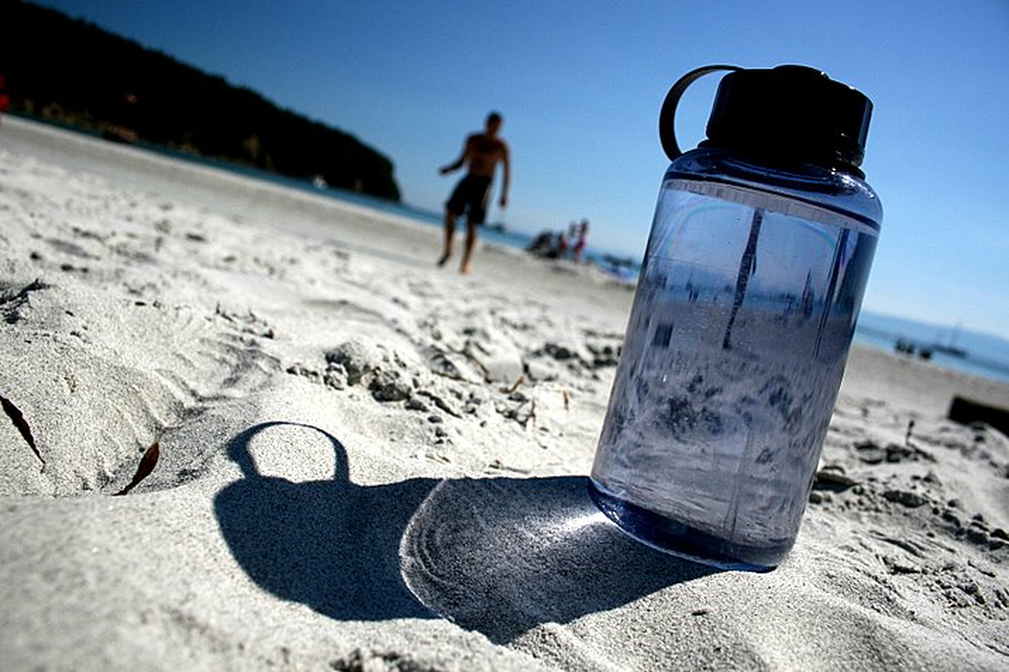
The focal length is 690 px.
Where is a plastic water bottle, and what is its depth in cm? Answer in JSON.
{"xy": [741, 320], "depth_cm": 28.0}
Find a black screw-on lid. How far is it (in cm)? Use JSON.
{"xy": [778, 116], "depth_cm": 26.6}
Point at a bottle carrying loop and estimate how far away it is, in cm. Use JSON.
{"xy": [674, 102], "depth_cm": 32.1}
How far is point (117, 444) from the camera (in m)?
0.282
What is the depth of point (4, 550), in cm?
18.3
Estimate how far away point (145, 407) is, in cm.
30.6
